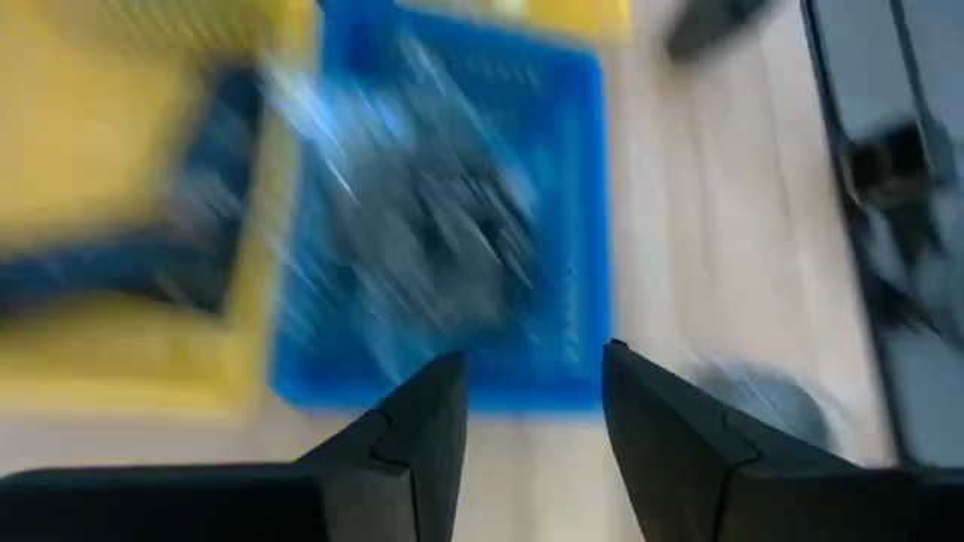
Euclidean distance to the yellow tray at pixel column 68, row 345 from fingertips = 16.8 centimeters
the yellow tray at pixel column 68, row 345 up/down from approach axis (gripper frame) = 2.6 centimeters down
